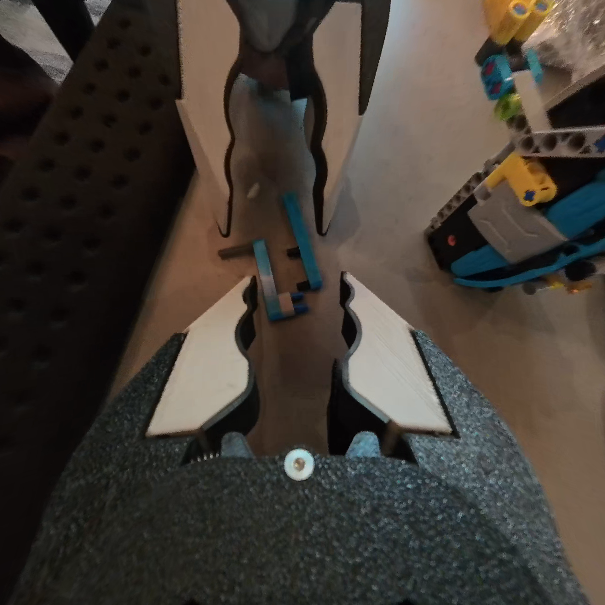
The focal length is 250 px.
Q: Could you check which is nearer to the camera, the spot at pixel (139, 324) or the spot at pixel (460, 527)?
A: The spot at pixel (460, 527) sits closer.
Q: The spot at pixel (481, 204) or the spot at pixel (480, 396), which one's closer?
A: Looks like the spot at pixel (480, 396).
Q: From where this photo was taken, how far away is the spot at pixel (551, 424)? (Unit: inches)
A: It's 6in away.
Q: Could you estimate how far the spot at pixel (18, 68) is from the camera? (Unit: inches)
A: About 9in from the camera.
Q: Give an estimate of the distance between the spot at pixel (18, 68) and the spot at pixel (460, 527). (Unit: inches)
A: That's roughly 17in.
